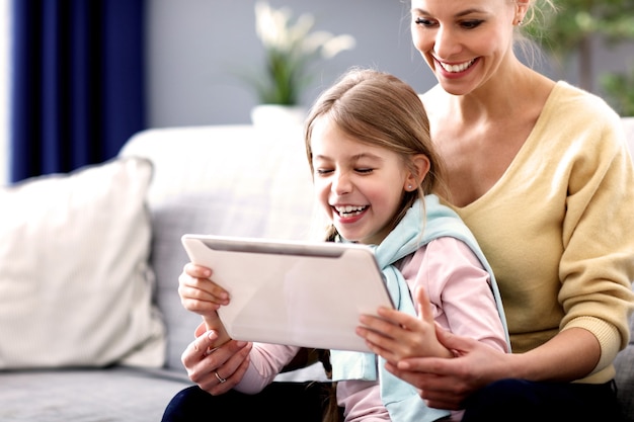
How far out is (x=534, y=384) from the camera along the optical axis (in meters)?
1.20

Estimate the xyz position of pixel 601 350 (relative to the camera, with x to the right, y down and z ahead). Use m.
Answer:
(0.42, 0.21, 1.36)

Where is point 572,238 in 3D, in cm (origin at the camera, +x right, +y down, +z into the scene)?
(41, 4, 145)

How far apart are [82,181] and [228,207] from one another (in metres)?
0.40

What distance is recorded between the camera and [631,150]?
67.5 inches

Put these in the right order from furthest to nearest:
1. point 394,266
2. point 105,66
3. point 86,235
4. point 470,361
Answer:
point 105,66 → point 86,235 → point 394,266 → point 470,361

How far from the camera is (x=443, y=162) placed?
157 cm

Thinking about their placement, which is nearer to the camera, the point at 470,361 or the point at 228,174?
the point at 470,361

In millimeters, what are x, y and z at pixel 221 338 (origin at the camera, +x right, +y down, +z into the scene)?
(-147, 195, 1399)

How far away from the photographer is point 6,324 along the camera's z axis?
2.16m

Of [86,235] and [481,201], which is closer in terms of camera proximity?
[481,201]

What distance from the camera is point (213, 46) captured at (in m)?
4.28

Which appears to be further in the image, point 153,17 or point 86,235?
point 153,17

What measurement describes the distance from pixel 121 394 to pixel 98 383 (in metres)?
0.13

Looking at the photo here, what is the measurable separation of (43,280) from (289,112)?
5.43 feet

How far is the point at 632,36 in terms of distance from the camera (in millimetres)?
4012

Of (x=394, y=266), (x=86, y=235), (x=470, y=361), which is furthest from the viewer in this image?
(x=86, y=235)

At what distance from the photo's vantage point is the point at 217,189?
2.28m

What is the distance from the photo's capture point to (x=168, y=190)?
236 centimetres

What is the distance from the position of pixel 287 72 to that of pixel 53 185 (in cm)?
160

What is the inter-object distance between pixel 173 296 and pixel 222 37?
227 cm

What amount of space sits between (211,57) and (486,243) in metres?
2.98

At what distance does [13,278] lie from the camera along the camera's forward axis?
2180 mm
